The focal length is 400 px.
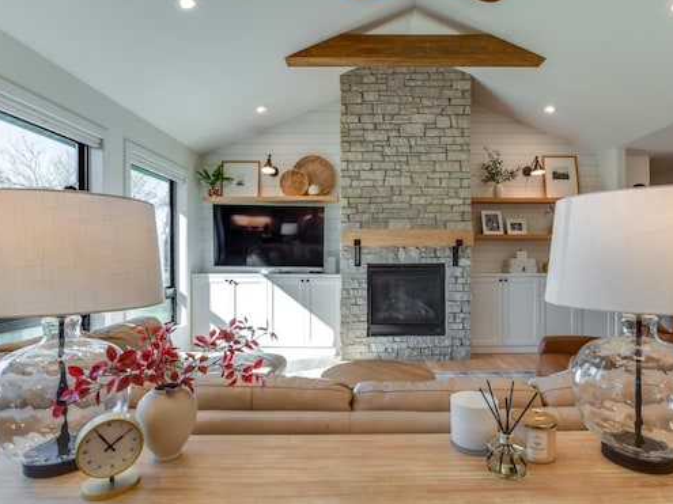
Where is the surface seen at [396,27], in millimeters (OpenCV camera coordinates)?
(645, -2374, 4178)

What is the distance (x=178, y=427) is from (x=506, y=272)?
185 inches

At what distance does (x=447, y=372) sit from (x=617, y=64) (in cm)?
319

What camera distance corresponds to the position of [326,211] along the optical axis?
5.26m

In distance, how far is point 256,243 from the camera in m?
5.14

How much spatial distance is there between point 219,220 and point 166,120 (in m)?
1.41

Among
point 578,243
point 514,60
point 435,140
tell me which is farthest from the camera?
point 435,140

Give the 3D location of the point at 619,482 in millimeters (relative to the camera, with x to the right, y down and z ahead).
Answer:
(631, 514, 839)

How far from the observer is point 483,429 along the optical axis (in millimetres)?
968

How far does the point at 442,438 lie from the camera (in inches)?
42.4

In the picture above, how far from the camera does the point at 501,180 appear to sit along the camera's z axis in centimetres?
491

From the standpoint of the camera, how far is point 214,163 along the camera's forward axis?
5.35 m

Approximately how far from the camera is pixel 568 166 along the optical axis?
4898 mm

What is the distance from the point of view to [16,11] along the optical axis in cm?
234

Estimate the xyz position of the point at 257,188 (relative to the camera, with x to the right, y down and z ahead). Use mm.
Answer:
(-1011, -834, 5260)

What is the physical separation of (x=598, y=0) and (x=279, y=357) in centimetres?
346

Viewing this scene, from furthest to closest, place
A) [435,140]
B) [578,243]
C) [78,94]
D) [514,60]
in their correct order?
[435,140] → [514,60] → [78,94] → [578,243]

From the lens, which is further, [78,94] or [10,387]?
[78,94]

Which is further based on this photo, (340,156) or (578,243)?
(340,156)

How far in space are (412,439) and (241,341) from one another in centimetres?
54

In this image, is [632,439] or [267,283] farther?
[267,283]

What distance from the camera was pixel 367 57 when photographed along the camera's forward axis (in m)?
3.85

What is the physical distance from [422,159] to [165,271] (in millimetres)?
3263
